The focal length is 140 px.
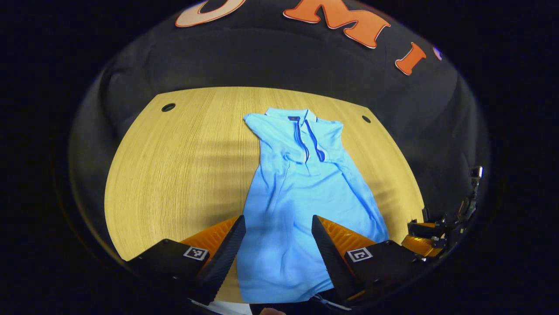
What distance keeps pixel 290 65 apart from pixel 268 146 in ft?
1.247

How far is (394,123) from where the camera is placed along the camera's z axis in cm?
67.3

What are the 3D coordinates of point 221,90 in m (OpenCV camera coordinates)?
(-0.237, -0.329, 0.477)

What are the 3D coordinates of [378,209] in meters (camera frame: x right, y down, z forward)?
(0.276, 0.153, 0.290)

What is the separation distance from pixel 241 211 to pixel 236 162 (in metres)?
0.121

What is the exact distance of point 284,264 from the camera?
7.35 inches

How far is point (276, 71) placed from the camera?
0.437 metres

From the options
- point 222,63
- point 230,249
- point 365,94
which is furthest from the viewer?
point 365,94

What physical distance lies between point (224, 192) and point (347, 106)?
2.310 ft

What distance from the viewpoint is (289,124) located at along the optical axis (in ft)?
1.315

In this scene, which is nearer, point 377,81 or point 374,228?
point 374,228

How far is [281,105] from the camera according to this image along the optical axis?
0.476 meters

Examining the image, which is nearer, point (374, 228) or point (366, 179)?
point (374, 228)

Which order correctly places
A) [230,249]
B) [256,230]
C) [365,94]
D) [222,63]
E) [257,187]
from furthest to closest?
1. [365,94]
2. [222,63]
3. [257,187]
4. [256,230]
5. [230,249]

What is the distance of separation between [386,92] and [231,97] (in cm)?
75.9

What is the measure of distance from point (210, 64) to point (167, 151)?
15.48 inches

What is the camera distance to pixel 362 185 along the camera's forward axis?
0.315 meters

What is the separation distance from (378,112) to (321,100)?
432mm

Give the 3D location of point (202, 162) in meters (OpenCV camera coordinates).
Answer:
(-0.170, 0.004, 0.282)

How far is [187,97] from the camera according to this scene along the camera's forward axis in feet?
1.374

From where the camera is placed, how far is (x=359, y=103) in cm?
60.9

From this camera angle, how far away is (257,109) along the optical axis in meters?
0.433

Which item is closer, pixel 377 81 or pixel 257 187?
pixel 257 187
